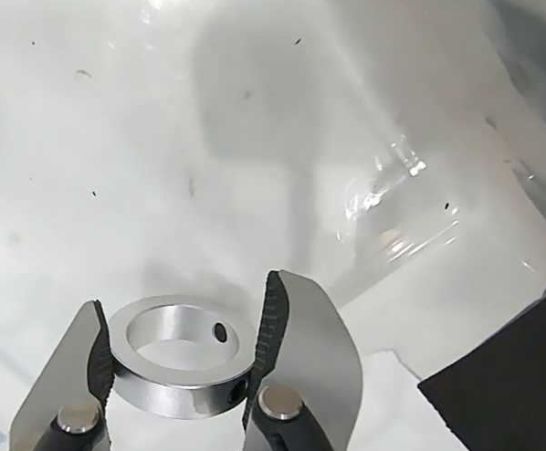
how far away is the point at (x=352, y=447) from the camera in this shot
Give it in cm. 18.2 cm
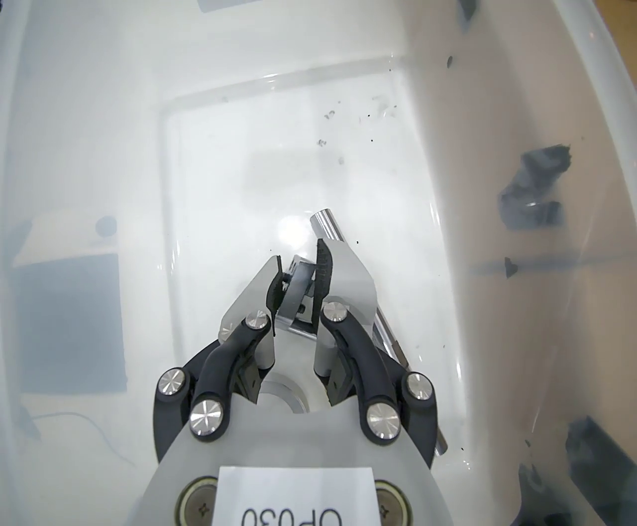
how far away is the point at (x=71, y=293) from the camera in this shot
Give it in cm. 17.0 cm
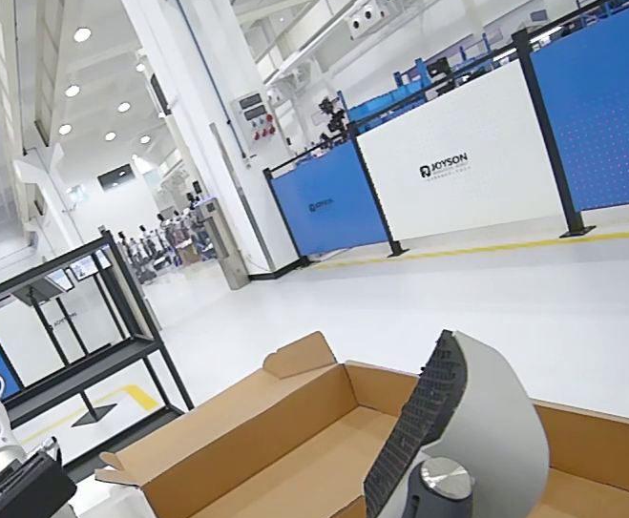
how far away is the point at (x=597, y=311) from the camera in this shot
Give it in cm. 214.6 cm
